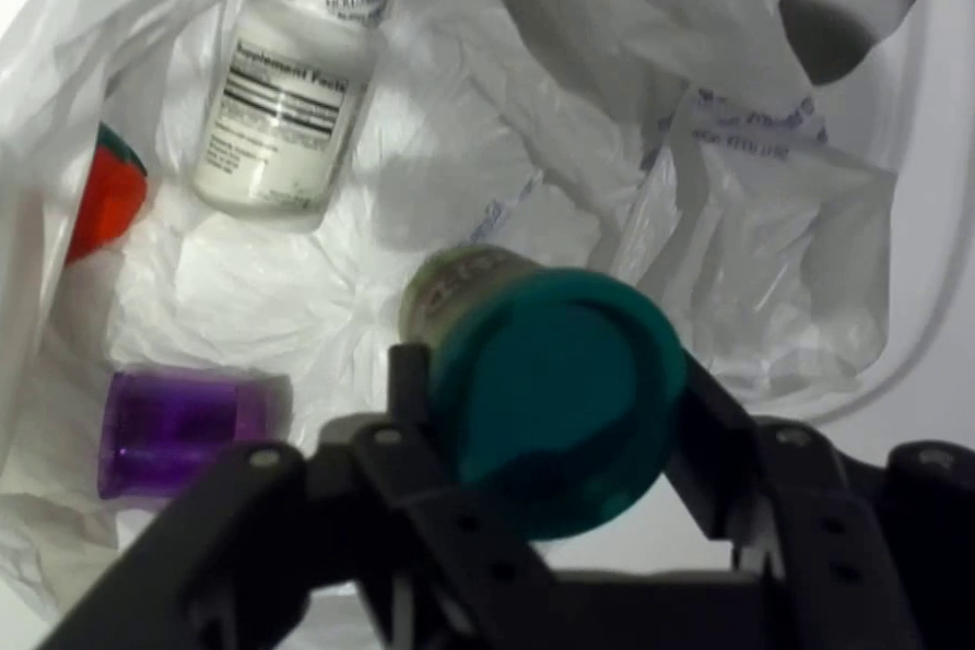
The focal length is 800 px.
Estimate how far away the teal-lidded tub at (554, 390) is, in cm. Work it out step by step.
Real span ~ 4.7 cm
Opposite edges: (430, 372), (671, 433)
Span in pixels = sqrt((671 - 430)**2 + (433 - 372)**2) = 249 px
Depth = focal length * real span / span in pixels = 800 * 4.7 / 249 = 15.1 cm
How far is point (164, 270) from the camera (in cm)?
29.7
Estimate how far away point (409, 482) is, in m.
0.111
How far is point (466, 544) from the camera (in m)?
0.092
